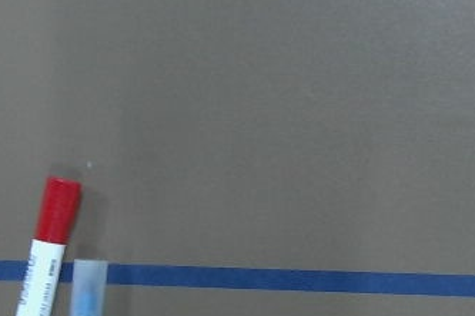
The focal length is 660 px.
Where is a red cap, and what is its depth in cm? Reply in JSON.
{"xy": [63, 192], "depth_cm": 31.3}
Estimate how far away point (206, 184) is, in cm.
31.9
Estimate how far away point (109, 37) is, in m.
0.327
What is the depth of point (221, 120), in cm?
32.0
